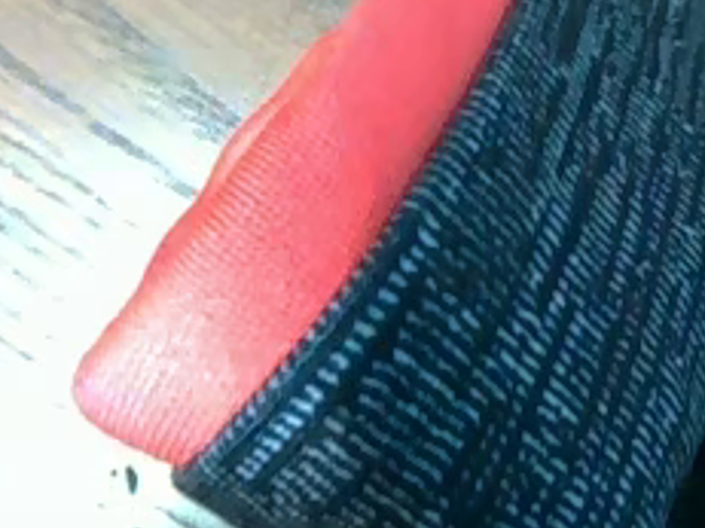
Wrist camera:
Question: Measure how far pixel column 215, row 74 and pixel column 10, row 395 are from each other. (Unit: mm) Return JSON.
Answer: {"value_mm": 79}

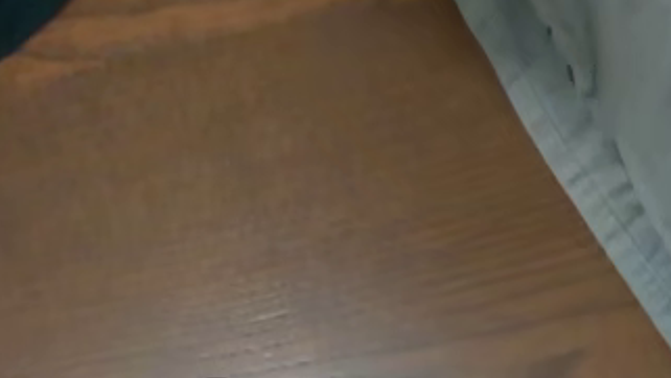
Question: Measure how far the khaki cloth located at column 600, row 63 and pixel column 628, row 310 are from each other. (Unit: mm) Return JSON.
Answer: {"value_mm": 116}

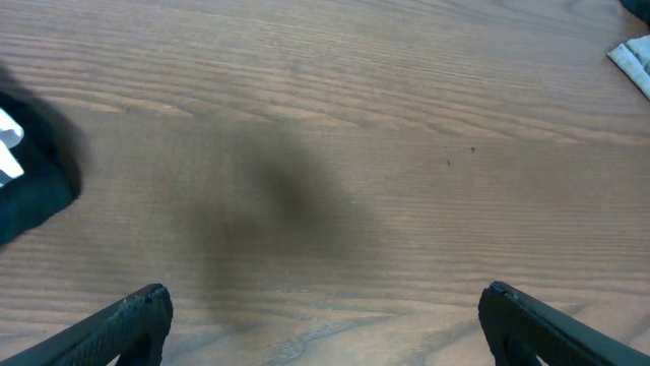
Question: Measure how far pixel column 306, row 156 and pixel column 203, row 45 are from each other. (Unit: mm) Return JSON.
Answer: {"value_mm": 166}

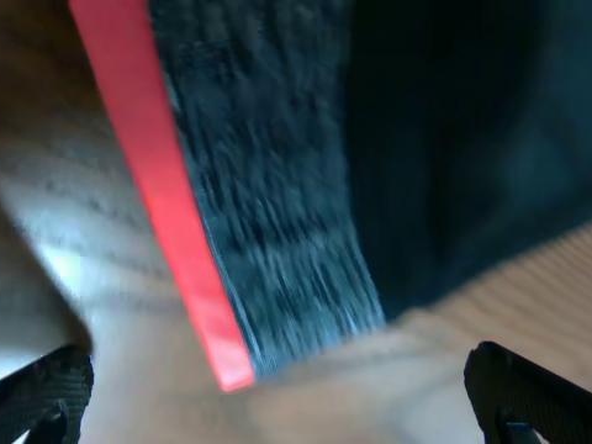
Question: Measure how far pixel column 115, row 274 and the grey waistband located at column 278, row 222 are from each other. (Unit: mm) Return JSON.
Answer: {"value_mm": 40}

